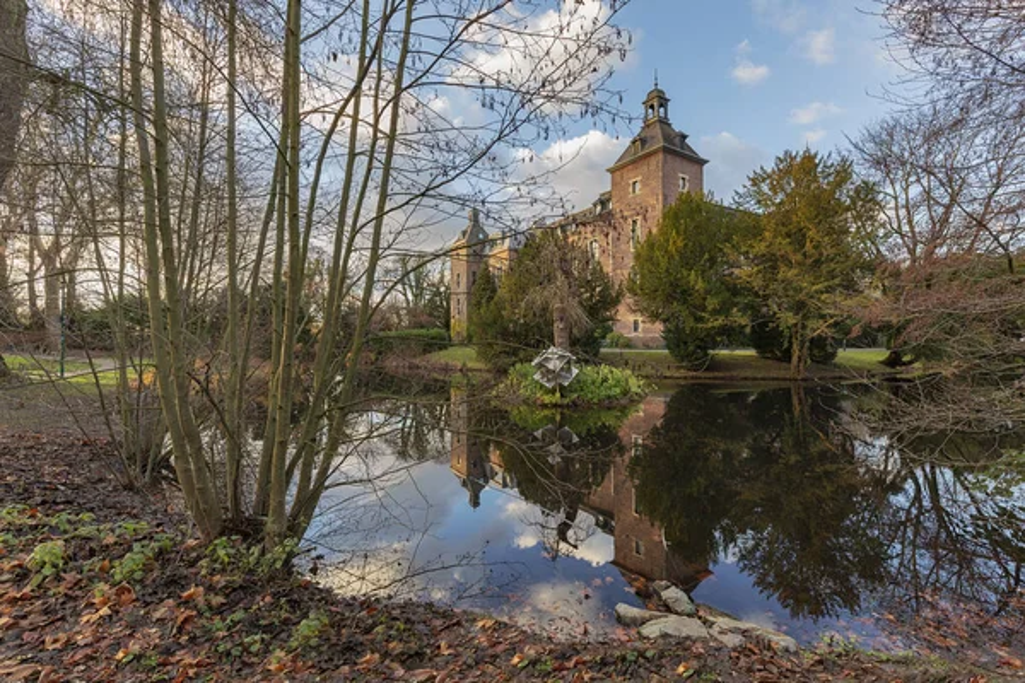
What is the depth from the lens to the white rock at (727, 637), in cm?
303.5
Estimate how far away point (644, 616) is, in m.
3.46
